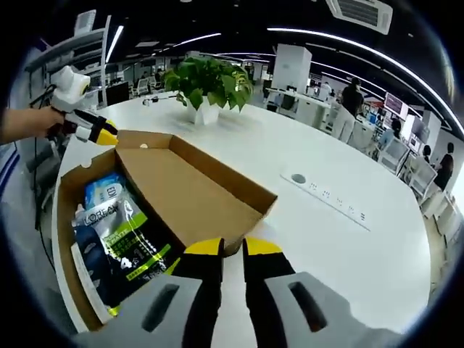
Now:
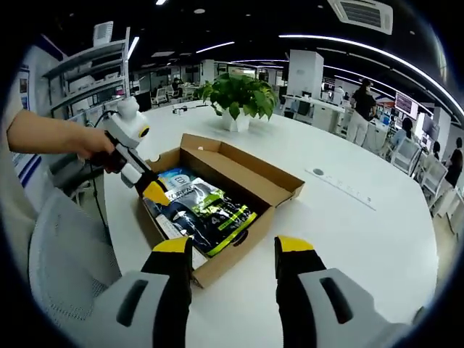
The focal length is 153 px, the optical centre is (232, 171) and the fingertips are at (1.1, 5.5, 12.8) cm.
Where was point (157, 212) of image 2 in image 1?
[74, 237]
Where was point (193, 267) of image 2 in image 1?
[102, 321]
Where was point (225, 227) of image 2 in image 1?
[135, 276]
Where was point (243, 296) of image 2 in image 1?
out of view
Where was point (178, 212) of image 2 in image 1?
[89, 243]
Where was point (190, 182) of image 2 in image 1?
[120, 195]
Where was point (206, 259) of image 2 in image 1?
[111, 315]
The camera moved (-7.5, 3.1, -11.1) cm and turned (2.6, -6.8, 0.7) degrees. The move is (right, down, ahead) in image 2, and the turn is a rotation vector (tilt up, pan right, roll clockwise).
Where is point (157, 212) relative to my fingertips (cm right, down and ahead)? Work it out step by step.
Same point in image 1: (74, 237)
Lens distortion: too large to triangulate
Estimated depth ≈ 24.0 cm
Right of the camera ≈ -13.3 cm
Down from the camera ≈ 7.2 cm
From the fingertips = (right, down, depth) − fingertips = (-13.3, 7.2, 24.0) − (1.1, 5.5, 12.8) = (-14.4, 1.7, 11.2) cm
Between the fingers? no
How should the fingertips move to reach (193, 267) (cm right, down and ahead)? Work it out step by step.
Same point in image 1: (102, 321)
Lens distortion: too large to triangulate
Estimated depth ≈ 16.1 cm
Right of the camera ≈ -4.9 cm
Down from the camera ≈ 12.2 cm
From the fingertips = (right, down, depth) − fingertips = (-4.9, 12.2, 16.1) − (1.1, 5.5, 12.8) = (-6.0, 6.7, 3.3) cm
Between the fingers? no
